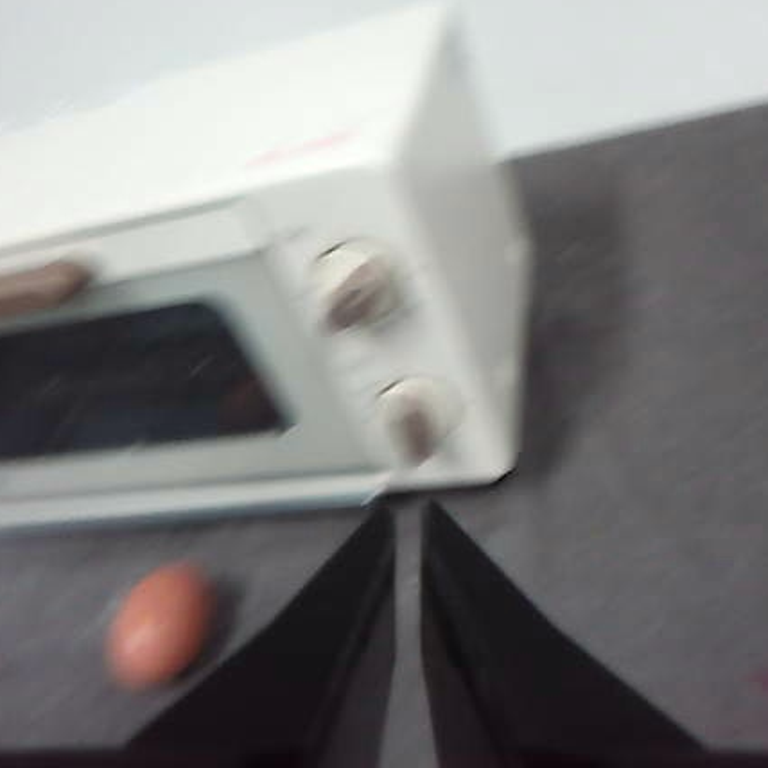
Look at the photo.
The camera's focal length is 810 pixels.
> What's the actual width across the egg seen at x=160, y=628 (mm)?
about 42 millimetres
